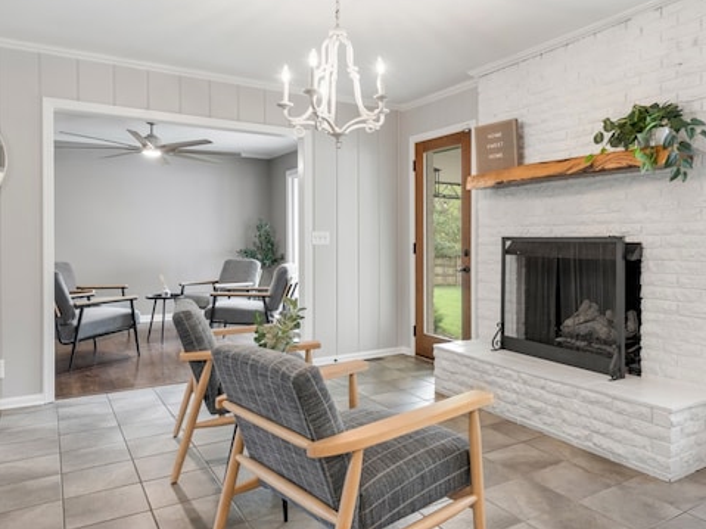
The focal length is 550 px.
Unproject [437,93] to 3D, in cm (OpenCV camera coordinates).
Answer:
(77, -156, 489)

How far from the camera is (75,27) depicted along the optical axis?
3537 mm

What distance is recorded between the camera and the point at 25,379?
404cm

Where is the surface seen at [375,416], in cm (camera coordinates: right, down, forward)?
(9, 61, 221)

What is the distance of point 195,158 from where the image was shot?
643 cm

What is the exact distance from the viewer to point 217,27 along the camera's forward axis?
3473 mm

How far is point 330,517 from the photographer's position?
1.64 m

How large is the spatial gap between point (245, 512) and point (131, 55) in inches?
127

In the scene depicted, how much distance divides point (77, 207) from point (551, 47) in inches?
253

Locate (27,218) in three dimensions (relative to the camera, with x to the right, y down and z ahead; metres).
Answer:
(-2.23, -0.32, 3.98)

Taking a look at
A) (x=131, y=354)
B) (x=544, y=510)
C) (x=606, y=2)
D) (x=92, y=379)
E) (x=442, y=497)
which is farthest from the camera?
(x=131, y=354)

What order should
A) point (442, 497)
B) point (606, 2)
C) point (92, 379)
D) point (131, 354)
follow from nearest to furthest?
point (442, 497) → point (606, 2) → point (92, 379) → point (131, 354)

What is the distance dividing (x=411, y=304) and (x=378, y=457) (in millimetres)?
3564

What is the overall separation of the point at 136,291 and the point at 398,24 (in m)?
5.91

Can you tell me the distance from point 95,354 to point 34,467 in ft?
9.75

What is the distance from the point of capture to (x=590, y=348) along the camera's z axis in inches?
130

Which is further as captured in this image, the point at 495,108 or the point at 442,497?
the point at 495,108

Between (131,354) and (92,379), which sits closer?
(92,379)

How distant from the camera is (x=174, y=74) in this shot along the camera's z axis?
4.36m

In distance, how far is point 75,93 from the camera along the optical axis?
160 inches

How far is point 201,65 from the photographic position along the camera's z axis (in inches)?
167

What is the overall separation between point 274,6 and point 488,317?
2605 mm

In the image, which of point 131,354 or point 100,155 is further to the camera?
point 100,155
